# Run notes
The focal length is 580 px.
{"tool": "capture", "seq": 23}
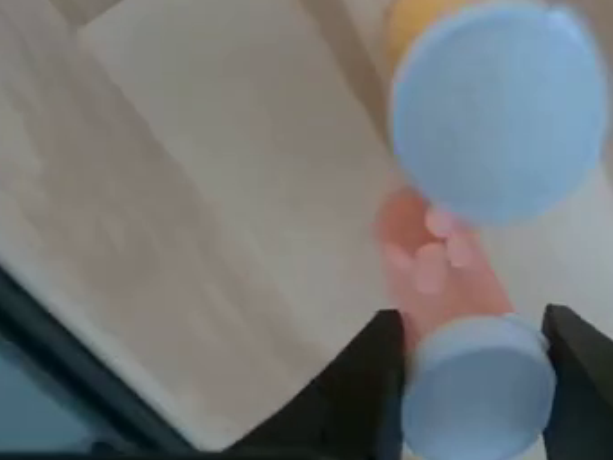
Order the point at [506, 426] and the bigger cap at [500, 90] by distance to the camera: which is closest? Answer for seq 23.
the bigger cap at [500, 90]
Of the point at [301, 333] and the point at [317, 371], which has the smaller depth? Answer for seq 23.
the point at [317, 371]
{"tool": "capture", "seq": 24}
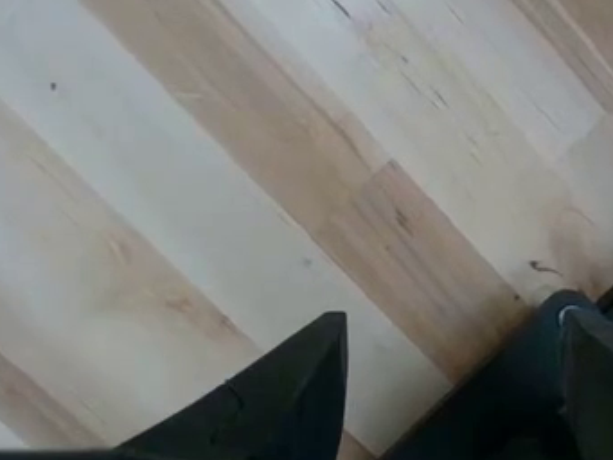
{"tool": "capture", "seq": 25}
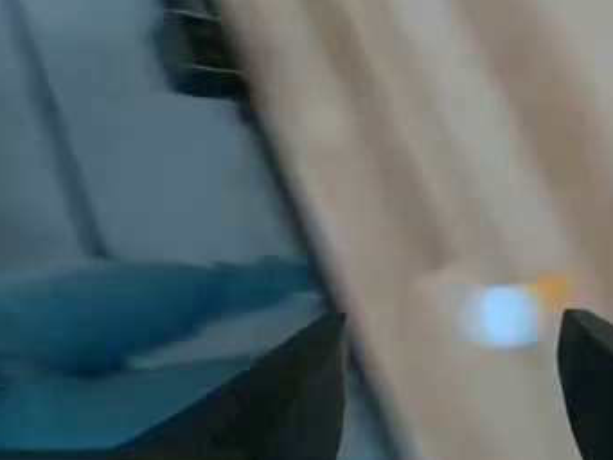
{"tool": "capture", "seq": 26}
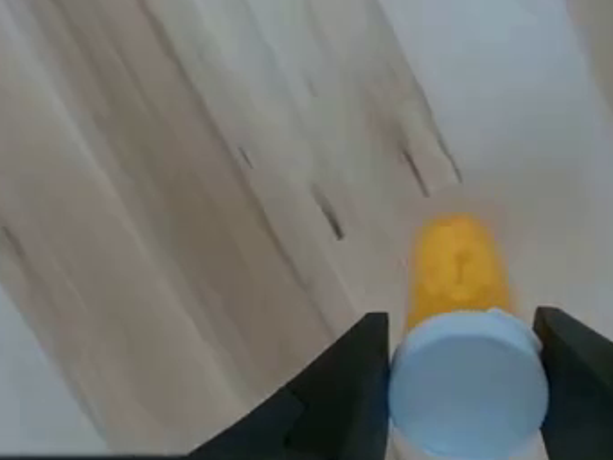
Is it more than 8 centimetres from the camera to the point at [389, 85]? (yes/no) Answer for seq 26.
yes
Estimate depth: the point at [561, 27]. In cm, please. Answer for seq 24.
approximately 22 centimetres
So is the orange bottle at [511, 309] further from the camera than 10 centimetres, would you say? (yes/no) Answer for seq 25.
yes
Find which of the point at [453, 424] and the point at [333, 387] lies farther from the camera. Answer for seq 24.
the point at [453, 424]
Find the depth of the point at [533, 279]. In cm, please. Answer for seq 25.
approximately 29 centimetres
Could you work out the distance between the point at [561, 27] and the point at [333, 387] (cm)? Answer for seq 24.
approximately 19 centimetres
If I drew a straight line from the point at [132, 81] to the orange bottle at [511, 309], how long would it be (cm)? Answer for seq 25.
approximately 148 centimetres
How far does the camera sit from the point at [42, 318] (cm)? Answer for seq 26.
approximately 19 centimetres
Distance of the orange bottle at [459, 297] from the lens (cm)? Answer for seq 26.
approximately 11 centimetres
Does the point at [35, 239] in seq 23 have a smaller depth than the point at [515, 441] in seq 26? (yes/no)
no
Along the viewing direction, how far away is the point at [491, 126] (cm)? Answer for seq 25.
approximately 30 centimetres
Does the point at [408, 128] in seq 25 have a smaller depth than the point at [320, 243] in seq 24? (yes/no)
no
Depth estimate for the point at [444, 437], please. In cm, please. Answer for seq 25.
approximately 33 centimetres
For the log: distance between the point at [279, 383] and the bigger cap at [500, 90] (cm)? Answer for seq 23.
approximately 5 centimetres
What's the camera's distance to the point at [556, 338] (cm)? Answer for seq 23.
approximately 9 centimetres
